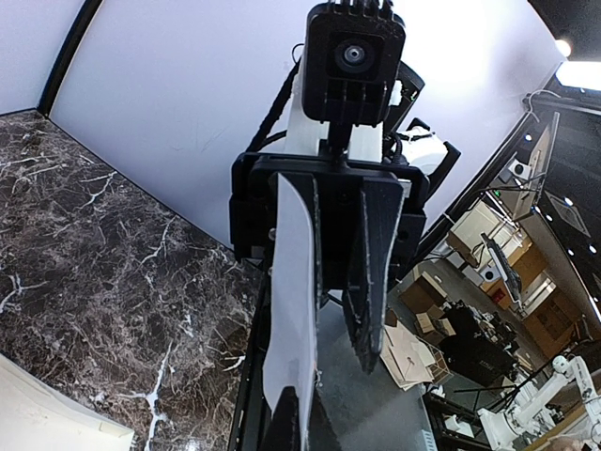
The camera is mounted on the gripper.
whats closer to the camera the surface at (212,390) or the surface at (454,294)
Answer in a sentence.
It's the surface at (212,390).
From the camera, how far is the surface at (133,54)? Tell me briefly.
61.0 cm from the camera.
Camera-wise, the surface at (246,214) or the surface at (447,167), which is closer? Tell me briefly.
The surface at (246,214), by the look of it.
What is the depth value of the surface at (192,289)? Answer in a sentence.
The camera is 53.4 cm from the surface at (192,289).
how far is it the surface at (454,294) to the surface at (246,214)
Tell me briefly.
Just about 411.1 cm.
